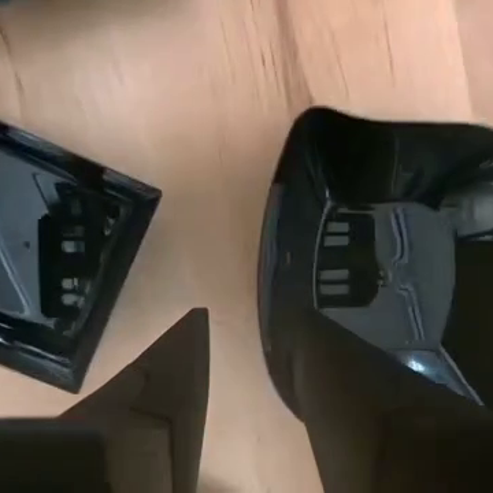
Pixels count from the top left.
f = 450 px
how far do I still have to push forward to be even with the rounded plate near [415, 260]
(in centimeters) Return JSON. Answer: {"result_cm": 1.8}
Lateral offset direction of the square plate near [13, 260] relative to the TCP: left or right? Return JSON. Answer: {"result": "left"}
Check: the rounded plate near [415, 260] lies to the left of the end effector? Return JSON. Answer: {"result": false}
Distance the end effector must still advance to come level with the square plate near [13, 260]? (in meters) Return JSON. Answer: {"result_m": 0.021}
